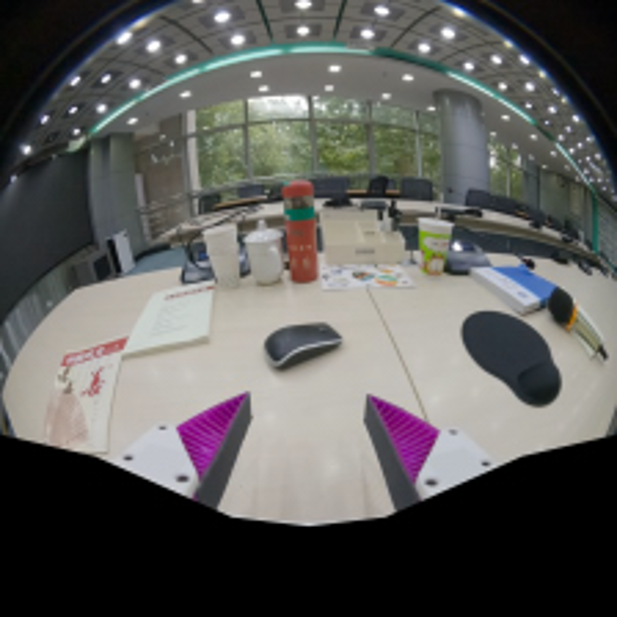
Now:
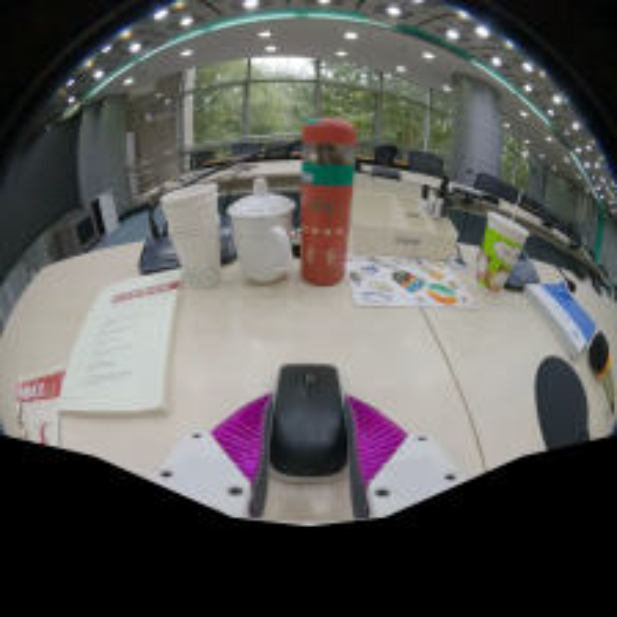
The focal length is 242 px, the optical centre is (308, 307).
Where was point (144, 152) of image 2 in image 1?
[153, 195]
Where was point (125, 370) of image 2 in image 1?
[182, 326]
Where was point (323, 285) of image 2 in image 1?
[304, 282]
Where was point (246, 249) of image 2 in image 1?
[255, 262]
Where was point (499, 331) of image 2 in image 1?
[431, 298]
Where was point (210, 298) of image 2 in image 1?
[234, 294]
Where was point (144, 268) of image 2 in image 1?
[186, 280]
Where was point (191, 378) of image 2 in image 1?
[224, 327]
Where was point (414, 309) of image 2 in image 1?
[362, 289]
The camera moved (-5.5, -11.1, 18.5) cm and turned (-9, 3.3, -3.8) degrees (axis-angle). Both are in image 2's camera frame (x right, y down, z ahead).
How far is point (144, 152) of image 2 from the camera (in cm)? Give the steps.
In image 1: (153, 195)
Lens distortion: too large to triangulate
Depth ≈ 333.8 cm
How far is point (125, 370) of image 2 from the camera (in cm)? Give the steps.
In image 1: (182, 326)
Lens distortion: too large to triangulate
Depth ≈ 19.5 cm
